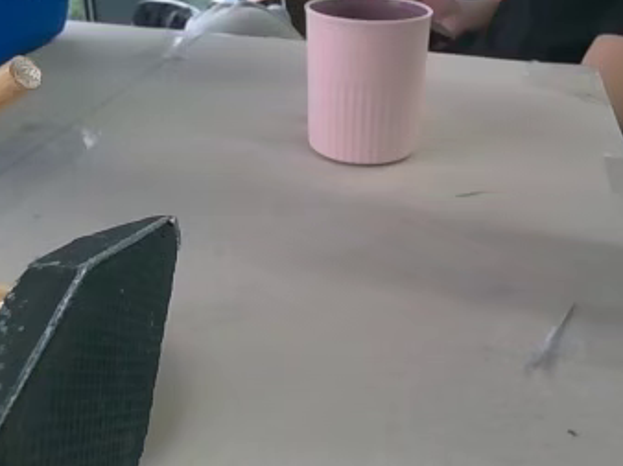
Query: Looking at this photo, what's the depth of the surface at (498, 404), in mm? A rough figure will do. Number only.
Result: 273
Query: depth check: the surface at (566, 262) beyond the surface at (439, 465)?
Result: yes
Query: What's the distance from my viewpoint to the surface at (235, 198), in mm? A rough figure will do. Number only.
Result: 411
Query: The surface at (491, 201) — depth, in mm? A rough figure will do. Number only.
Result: 414
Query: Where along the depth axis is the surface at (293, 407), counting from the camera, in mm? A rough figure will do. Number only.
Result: 270
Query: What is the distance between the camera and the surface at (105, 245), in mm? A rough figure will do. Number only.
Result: 80
